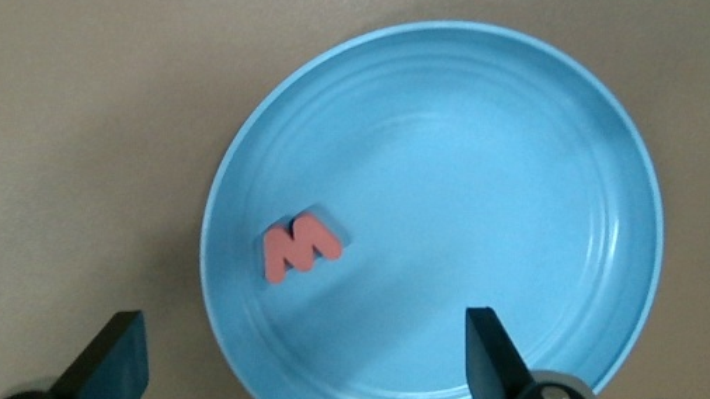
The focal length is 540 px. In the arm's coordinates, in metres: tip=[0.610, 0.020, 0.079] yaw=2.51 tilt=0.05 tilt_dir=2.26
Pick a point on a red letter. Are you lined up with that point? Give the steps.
Red letter: pixel (293, 249)
Going straight down, the gripper lands at: (308, 233)
Error right in the picture: about -0.006 m
Error up in the picture: about -0.007 m
Picture right, in the arm's axes = (cos(yaw), sin(yaw)) = (cos(2.51), sin(2.51)) = (-0.807, 0.590)
Picture up, in the arm's axes = (-sin(yaw), cos(yaw)) = (-0.590, -0.807)
Move = error right * picture right + error up * picture up = -0.006 * (-0.807, 0.590) + (-0.007) * (-0.590, -0.807) = (0.009, 0.002) m
Target = tip + move = (0.610, 0.020) + (0.009, 0.002) = (0.619, 0.022) m
Length of the move = sqrt(0.009^2 + 0.002^2) = 0.009 m
Lined up (within 0.02 m)? 0.009 < 0.02, so yes
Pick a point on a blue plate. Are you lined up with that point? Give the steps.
Blue plate: pixel (477, 173)
Going straight down, the gripper lands at: (308, 233)
Error right in the picture: about 0.077 m
Error up in the picture: about 0.024 m
Picture right, in the arm's axes = (cos(yaw), sin(yaw)) = (cos(2.51), sin(2.51)) = (-0.807, 0.590)
Picture up, in the arm's axes = (-sin(yaw), cos(yaw)) = (-0.590, -0.807)
Move = error right * picture right + error up * picture up = 0.077 * (-0.807, 0.590) + 0.024 * (-0.590, -0.807) = (-0.076, 0.026) m
Target = tip + move = (0.610, 0.020) + (-0.076, 0.026) = (0.534, 0.046) m
Length of the move = sqrt((-0.076)^2 + 0.026^2) = 0.080 m
Lined up (within 0.02 m)? 0.080 >= 0.02, so no
